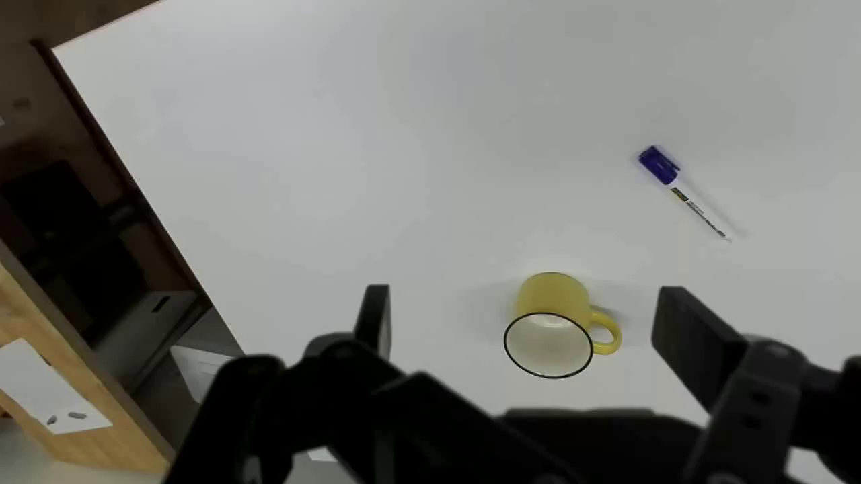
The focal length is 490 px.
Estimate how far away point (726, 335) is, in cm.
12.7
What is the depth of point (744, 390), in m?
0.094
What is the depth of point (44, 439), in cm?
142.2
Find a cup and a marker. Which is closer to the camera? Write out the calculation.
Cup: at (551, 347), depth: about 60.6 cm
Marker: at (656, 162), depth: about 47.9 cm
Compare the depths: 47.9 < 60.6
Closer to the camera: marker
